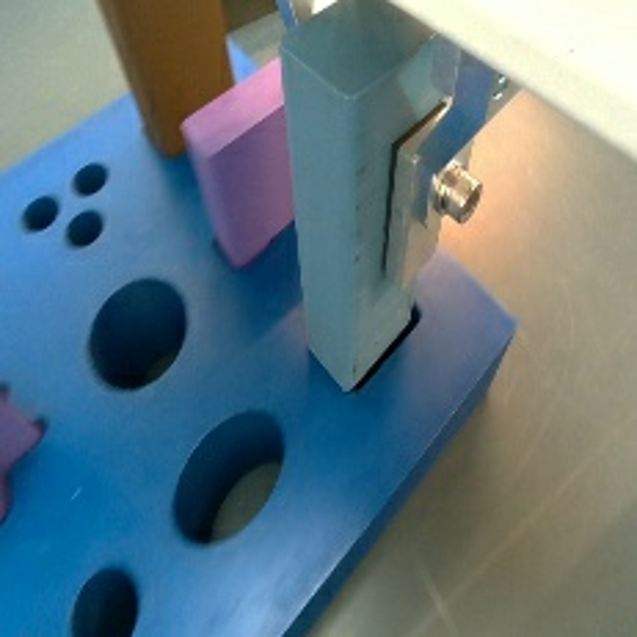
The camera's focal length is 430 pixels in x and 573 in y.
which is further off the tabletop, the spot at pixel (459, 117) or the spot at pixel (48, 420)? Of the spot at pixel (459, 117) and the spot at pixel (48, 420), the spot at pixel (459, 117) is higher.
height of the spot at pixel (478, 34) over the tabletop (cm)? The spot at pixel (478, 34) is 17.4cm above the tabletop.
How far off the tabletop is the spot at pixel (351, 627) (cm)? Relative to the tabletop, the height of the spot at pixel (351, 627) is 0.0cm.
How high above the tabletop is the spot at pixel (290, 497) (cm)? Measured up from the tabletop, the spot at pixel (290, 497) is at 5.0cm.
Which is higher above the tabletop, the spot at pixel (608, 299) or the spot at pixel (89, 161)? Of the spot at pixel (608, 299) and the spot at pixel (89, 161), the spot at pixel (89, 161) is higher.
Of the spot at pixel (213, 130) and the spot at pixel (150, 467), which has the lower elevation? Of the spot at pixel (213, 130) and the spot at pixel (150, 467), the spot at pixel (150, 467) is lower.
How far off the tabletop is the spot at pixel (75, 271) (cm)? Measured up from the tabletop, the spot at pixel (75, 271) is at 5.0cm.
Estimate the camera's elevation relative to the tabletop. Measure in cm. The lens's height over the tabletop is 21.4cm.
